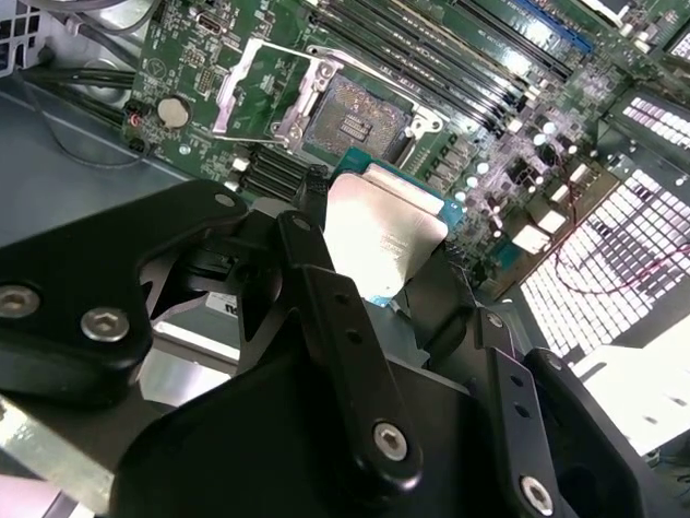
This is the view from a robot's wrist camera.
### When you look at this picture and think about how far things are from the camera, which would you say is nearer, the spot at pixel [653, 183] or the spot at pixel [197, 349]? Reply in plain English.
The spot at pixel [197, 349] is nearer.

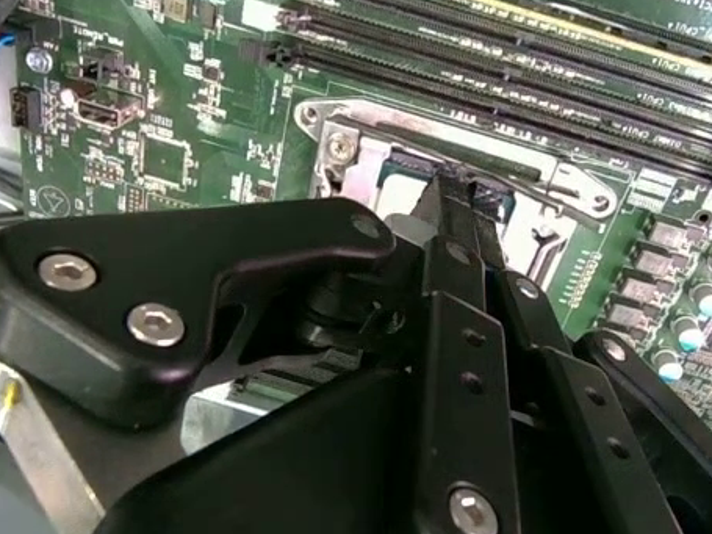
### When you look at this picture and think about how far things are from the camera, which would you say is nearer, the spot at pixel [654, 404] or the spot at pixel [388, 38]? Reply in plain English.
The spot at pixel [654, 404] is nearer.

